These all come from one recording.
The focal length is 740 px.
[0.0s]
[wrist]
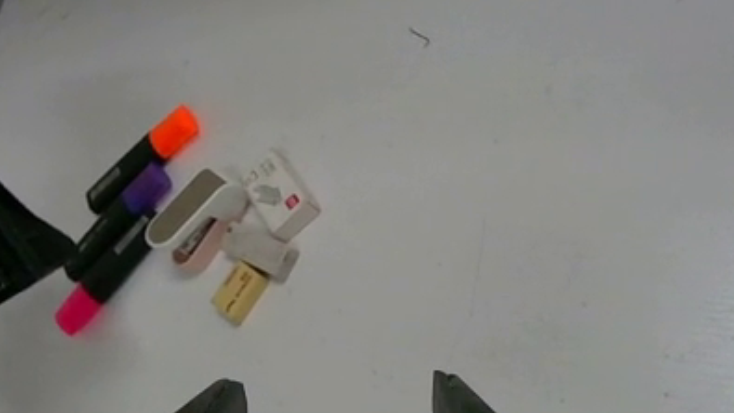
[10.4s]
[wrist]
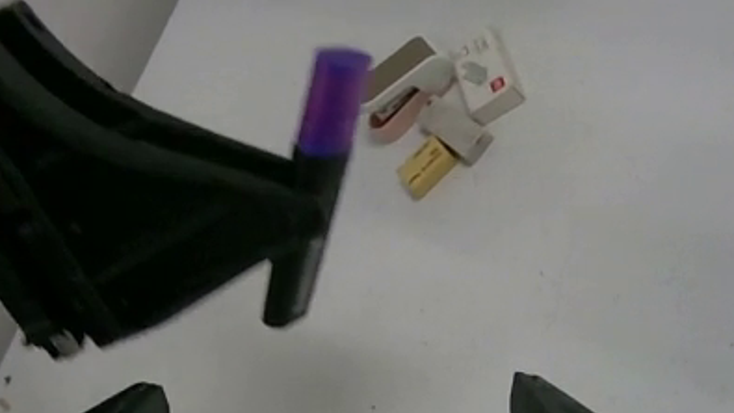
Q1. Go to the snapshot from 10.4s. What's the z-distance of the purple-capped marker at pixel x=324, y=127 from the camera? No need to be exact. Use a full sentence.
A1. The camera depth at the purple-capped marker at pixel x=324, y=127 is 24 centimeters.

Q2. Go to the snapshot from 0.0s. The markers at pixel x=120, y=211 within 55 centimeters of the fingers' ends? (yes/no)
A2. yes

